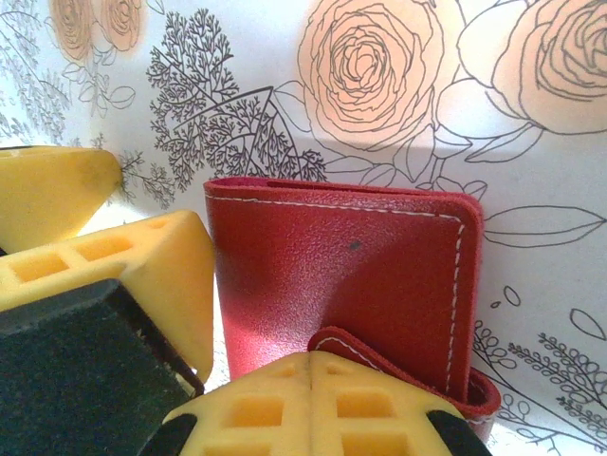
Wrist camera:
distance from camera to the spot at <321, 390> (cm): 7.0
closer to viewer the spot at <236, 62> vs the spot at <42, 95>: spot at <236, 62>
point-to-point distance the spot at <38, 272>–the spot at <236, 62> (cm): 7.4
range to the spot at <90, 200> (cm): 15.9
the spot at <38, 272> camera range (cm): 6.8
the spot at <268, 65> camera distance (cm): 10.0
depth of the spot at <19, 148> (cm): 15.1
